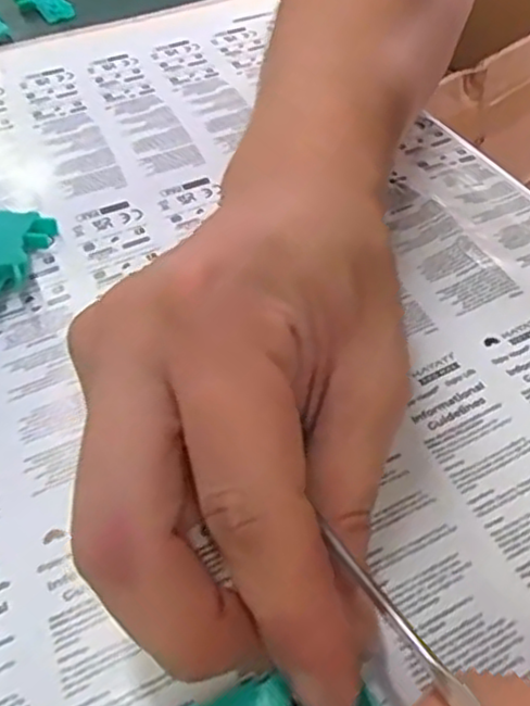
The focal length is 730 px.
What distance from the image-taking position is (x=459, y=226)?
0.272 metres

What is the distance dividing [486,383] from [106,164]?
0.189m

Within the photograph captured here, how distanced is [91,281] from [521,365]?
0.153 m

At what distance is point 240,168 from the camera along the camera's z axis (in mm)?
231

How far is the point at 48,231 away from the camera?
28.7 centimetres

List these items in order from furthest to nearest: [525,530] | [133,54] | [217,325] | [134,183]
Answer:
[133,54]
[134,183]
[525,530]
[217,325]

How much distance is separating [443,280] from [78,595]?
0.148 meters

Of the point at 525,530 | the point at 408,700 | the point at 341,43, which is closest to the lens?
the point at 408,700

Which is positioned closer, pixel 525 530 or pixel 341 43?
pixel 525 530

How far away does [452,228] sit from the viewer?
0.271 m

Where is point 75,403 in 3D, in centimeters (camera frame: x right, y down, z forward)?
(-5.7, 1.4, 23.6)

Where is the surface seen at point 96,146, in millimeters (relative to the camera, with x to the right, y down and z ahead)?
(-77, -95, 329)

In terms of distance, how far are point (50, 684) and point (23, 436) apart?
0.071 m

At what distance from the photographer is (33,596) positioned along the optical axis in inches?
7.79

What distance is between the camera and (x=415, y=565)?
7.65 inches

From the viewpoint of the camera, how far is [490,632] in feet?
0.598

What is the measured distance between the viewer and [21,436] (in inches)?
9.09

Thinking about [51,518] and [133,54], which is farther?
[133,54]

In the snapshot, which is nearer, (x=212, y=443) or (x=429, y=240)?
(x=212, y=443)

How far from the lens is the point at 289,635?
159 mm

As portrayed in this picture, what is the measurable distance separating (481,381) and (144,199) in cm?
15.6

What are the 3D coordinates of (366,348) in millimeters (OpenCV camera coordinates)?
(25, -2, 180)

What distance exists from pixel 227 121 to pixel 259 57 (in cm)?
7.3
